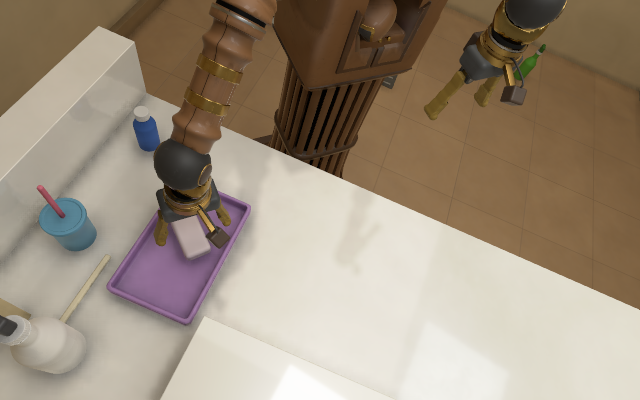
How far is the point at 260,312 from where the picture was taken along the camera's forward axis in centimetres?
76.8

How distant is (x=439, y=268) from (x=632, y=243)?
6.495ft

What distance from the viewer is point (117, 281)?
729 millimetres

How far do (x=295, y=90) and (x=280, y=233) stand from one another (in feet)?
1.617

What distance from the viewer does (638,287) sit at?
6.895 feet

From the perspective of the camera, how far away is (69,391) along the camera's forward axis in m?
0.650

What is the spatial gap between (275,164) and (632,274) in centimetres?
216.9

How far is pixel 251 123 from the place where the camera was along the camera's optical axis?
2076 mm

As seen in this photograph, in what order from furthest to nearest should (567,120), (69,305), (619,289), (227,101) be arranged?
(567,120), (619,289), (69,305), (227,101)

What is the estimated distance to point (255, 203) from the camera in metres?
0.871

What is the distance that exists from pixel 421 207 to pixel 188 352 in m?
1.605

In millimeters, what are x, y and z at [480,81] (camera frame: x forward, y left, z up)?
(2599, -1026, 757)

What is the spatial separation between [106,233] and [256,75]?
1.637 metres

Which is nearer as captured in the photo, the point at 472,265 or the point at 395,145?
the point at 472,265

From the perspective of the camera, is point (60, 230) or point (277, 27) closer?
point (60, 230)

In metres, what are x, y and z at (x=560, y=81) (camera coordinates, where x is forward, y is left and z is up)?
(2.772, -1.639, 0.808)

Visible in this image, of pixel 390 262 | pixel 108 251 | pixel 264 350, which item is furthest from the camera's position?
pixel 390 262

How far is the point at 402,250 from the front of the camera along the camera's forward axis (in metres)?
0.892

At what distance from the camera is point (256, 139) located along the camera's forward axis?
5.873 ft

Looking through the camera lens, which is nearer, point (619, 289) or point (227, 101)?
point (227, 101)

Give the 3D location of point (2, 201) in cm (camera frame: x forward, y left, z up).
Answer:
(65.5, 51.1, -0.2)

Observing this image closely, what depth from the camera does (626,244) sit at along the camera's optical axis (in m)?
2.220

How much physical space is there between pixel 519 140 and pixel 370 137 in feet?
3.097
